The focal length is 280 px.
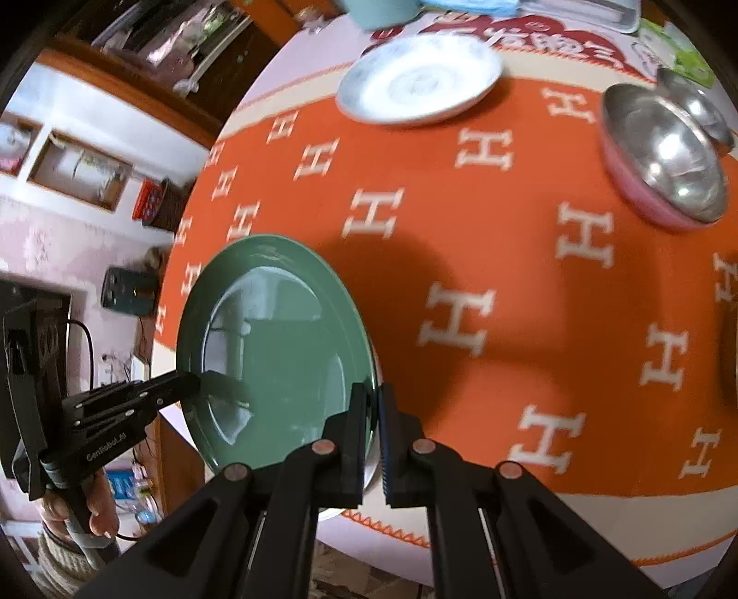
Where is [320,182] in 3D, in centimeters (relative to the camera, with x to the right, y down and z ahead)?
(-5.0, -13.5, 25.7)

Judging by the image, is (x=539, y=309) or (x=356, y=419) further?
(x=539, y=309)

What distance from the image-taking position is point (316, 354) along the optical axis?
0.471ft

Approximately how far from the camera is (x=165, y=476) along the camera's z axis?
1.04 m

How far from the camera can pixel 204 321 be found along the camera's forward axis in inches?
7.49

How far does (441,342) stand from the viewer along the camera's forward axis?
7.48 inches

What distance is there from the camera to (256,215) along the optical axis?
290 millimetres

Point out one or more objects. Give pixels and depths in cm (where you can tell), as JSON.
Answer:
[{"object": "green plate", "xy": [272, 350], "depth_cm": 15.9}, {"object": "pink bowl", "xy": [663, 157]}]

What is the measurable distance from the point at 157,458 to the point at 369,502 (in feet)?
4.92

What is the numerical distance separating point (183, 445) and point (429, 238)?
1644 millimetres

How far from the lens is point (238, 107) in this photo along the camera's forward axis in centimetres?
39.1

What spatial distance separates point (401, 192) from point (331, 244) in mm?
76

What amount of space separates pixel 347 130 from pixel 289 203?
10.3cm

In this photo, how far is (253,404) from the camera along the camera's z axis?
166mm

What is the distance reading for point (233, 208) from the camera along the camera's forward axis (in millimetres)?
315

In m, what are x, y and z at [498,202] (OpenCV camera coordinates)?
(0.097, -0.086, 0.184)

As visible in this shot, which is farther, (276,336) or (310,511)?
(276,336)

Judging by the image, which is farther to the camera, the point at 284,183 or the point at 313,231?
the point at 284,183
